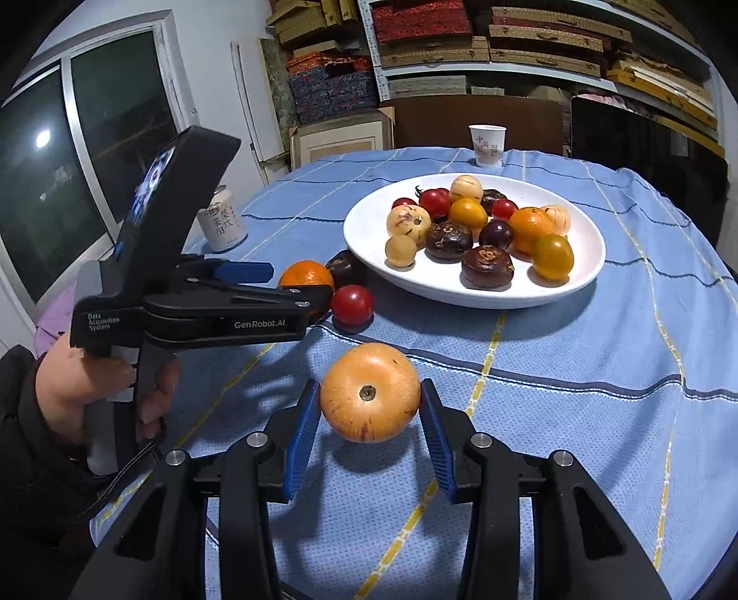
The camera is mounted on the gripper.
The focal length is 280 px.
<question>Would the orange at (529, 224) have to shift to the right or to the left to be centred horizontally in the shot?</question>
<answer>Left.</answer>
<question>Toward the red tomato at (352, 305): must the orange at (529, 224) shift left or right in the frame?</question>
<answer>Left.</answer>
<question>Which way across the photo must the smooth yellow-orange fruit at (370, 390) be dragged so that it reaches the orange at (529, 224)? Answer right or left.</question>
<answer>Right.</answer>
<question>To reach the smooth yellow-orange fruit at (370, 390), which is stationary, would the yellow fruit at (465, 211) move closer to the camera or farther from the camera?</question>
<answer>Closer.</answer>
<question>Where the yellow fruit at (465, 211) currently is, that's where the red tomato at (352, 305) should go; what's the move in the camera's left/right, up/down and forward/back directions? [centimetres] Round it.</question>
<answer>Right: 10 cm; up: 9 cm; forward: 4 cm.</answer>
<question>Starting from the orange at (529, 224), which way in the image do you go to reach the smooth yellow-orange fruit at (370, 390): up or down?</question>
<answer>Down.</answer>
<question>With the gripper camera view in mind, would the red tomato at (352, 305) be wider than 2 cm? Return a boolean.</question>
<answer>True</answer>
